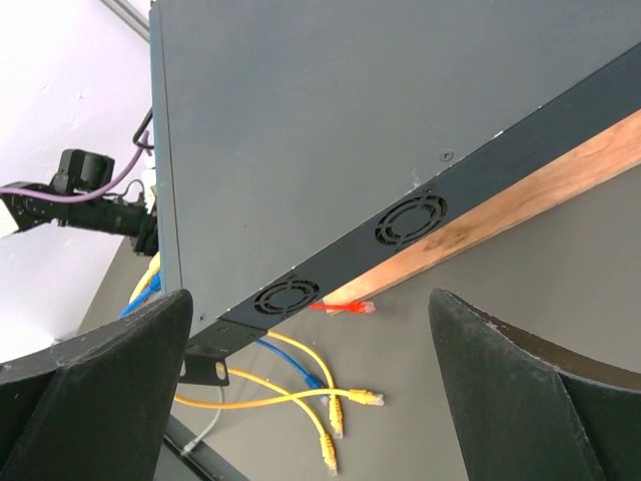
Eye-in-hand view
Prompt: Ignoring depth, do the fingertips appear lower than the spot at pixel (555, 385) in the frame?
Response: No.

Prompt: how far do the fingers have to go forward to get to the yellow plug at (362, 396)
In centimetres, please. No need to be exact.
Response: 8 centimetres.

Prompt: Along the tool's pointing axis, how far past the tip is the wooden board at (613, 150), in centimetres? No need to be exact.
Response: 26 centimetres.

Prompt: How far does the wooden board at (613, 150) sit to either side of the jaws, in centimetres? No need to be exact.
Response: 32 centimetres right.

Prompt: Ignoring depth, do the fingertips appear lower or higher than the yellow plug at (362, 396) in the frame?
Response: Higher.

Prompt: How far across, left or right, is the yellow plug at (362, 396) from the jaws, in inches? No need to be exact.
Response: 2 inches right.

